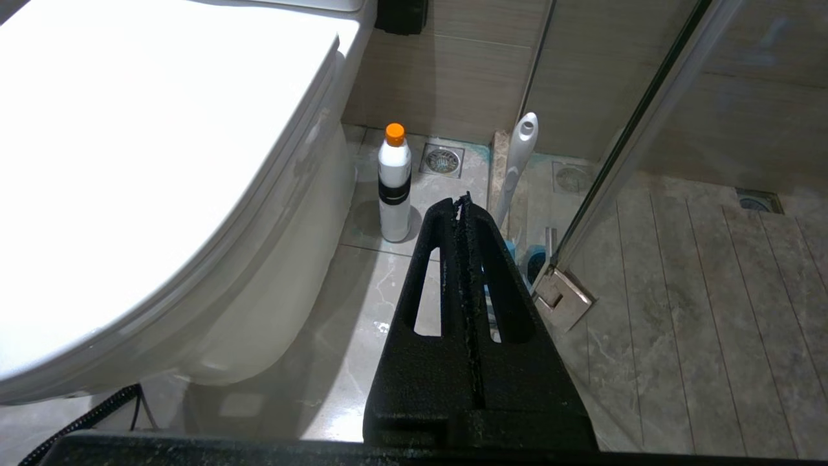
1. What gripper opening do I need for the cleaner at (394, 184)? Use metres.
About 0.059m
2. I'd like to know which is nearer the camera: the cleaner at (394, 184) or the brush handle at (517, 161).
The brush handle
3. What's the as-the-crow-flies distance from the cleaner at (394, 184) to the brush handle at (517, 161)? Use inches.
About 11.6in
